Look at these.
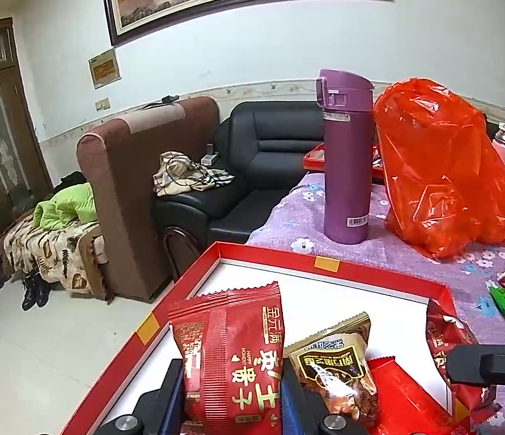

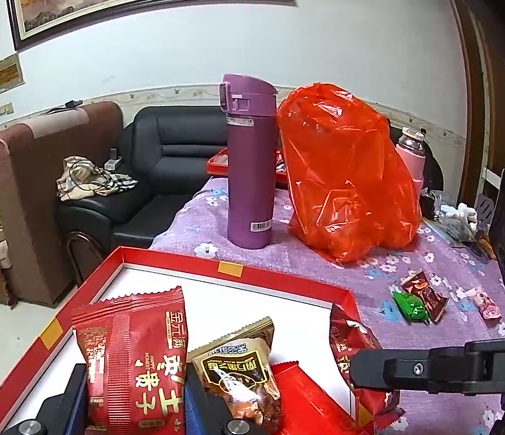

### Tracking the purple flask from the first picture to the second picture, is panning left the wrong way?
no

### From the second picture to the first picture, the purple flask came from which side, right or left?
left

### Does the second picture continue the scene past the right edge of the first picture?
yes

